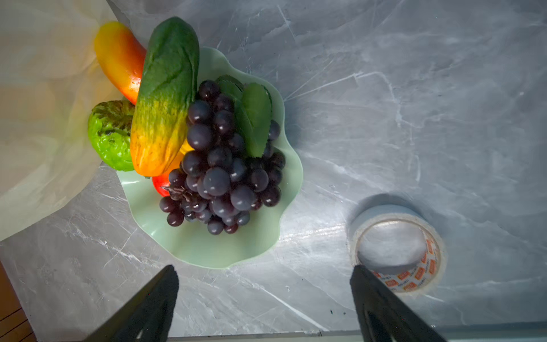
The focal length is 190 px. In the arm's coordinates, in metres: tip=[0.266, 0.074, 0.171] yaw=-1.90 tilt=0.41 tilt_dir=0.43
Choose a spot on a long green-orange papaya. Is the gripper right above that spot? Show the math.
Long green-orange papaya: at (168, 89)
Spot straight below the gripper: (293, 203)
Error right in the image ≈ -0.092 m
Error up in the image ≈ 0.095 m
Image right, in the arm's axes = (cos(yaw), sin(yaw)) = (cos(-1.90), sin(-1.90)) = (-0.323, -0.946)
Image up, in the arm's axes = (-sin(yaw), cos(yaw)) = (0.946, -0.323)
Move = error right × image right + error up × image up = -0.092 × (-0.323, -0.946) + 0.095 × (0.946, -0.323) = (0.120, 0.056) m
Target = tip + move = (0.266, 0.074) + (0.120, 0.056) = (0.386, 0.130) m
Length of the move = √(0.120² + 0.056²) = 0.132 m
Lined up (within 0.02 m)? 0.132 ≥ 0.02, so no
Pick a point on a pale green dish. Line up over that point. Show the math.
Pale green dish: at (204, 250)
Spot straight below the gripper: (293, 203)
Error right in the image ≈ -0.111 m
Error up in the image ≈ -0.071 m
Image right, in the arm's axes = (cos(yaw), sin(yaw)) = (cos(-1.90), sin(-1.90)) = (-0.323, -0.946)
Image up, in the arm's axes = (-sin(yaw), cos(yaw)) = (0.946, -0.323)
Move = error right × image right + error up × image up = -0.111 × (-0.323, -0.946) + (-0.071) × (0.946, -0.323) = (-0.031, 0.128) m
Target = tip + move = (0.266, 0.074) + (-0.031, 0.128) = (0.235, 0.202) m
Length of the move = √((-0.031)² + 0.128²) = 0.132 m
Already lined up (within 0.02 m)? 0.132 ≥ 0.02, so no
